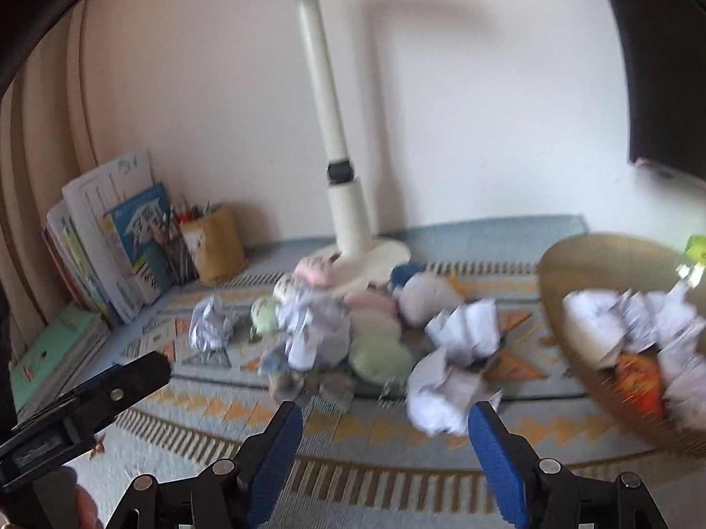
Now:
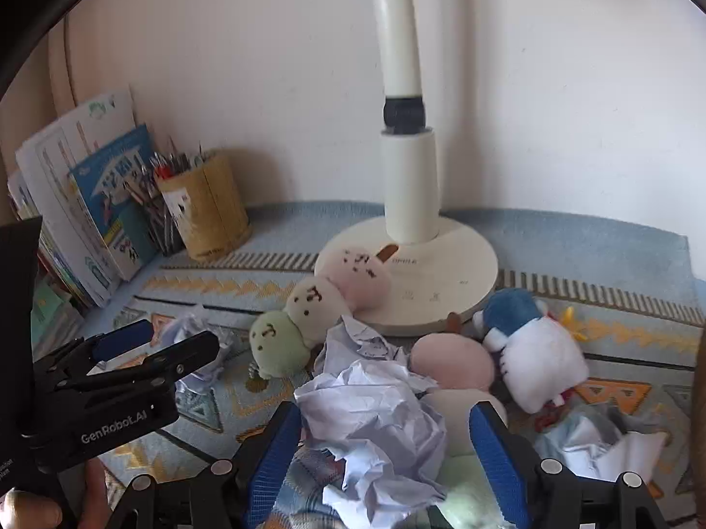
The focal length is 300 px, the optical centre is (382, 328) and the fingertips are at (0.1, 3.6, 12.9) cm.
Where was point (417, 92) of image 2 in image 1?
[346, 156]
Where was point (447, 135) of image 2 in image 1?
[374, 181]
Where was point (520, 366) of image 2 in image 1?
[409, 300]
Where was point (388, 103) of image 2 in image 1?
[330, 166]
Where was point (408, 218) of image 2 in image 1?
[350, 238]
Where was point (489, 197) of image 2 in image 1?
[411, 219]
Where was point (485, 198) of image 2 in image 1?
[408, 220]
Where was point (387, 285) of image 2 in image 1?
[334, 276]
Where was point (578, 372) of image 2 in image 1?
[452, 300]
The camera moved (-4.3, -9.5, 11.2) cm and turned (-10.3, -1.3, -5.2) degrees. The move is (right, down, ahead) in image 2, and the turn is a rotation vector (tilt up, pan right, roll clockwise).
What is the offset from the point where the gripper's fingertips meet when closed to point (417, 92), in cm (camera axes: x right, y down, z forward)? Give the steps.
Match in image 1: (346, 156)
Lens distortion: too large to triangulate
Depth by eye ≈ 17.2 cm
Right of the camera ≈ 2.6 cm
Down from the camera ≈ -17.6 cm
From the fingertips = (right, down, depth) - fingertips = (2.6, -17.6, 17.2) - (0.1, 3.6, 12.9) = (2.5, -21.2, 4.3) cm
Would the fingertips close on that exact spot? no
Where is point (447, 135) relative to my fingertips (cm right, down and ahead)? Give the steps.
Match in image 1: (374, 181)
Lens distortion: too large to triangulate
Depth by eye ≈ 24.5 cm
Right of the camera ≈ 6.4 cm
Down from the camera ≈ -19.0 cm
From the fingertips = (right, down, depth) - fingertips = (6.4, -19.0, 24.5) - (0.1, 3.6, 12.9) = (6.3, -22.6, 11.6) cm
Would the fingertips close on that exact spot? no
